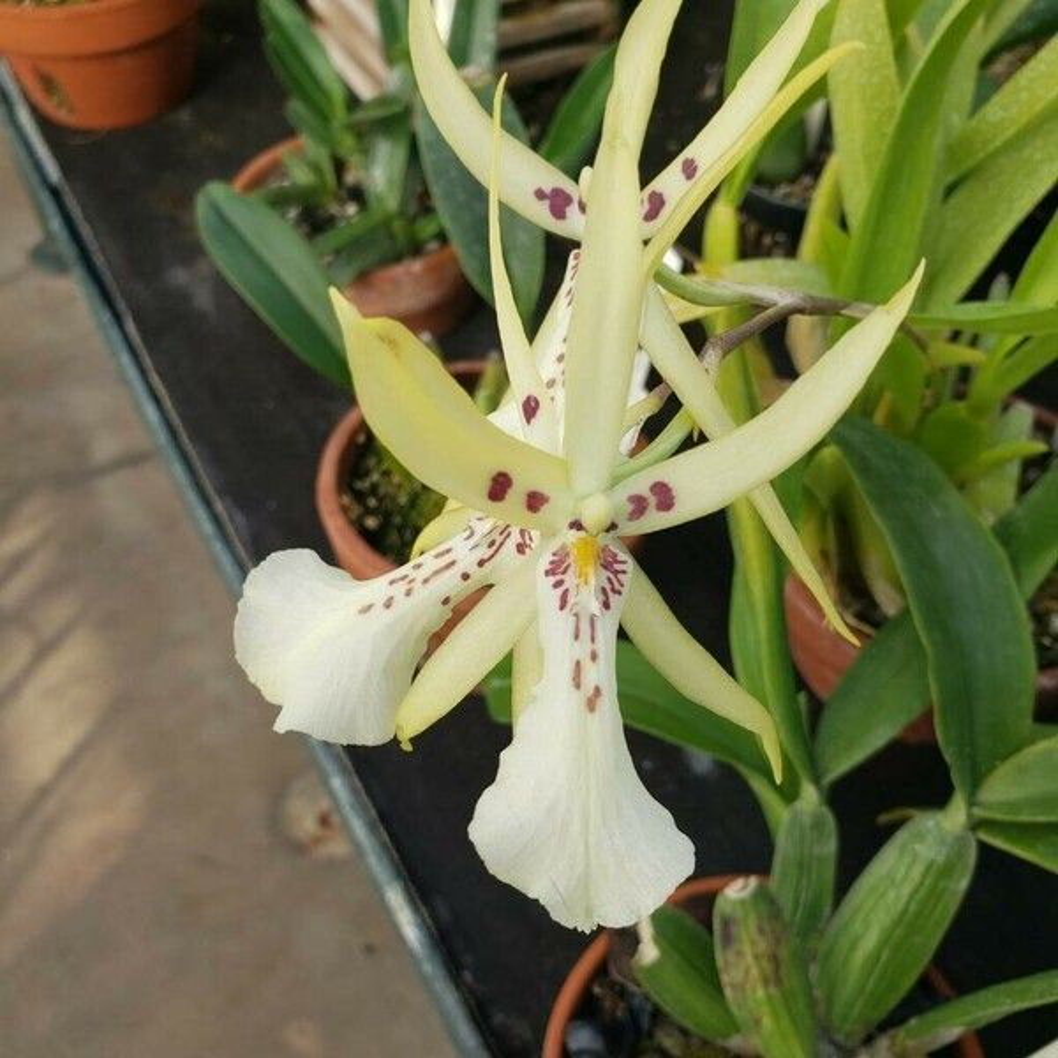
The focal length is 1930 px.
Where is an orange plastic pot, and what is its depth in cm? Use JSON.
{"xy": [388, 284], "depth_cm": 78.4}
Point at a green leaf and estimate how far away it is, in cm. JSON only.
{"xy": [953, 602], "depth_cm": 50.2}
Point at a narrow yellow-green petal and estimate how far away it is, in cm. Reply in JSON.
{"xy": [510, 318], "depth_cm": 39.7}
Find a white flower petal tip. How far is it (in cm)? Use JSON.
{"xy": [579, 766], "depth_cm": 38.4}
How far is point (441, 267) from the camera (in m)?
0.789
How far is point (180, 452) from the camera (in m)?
0.780
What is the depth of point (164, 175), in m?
0.924
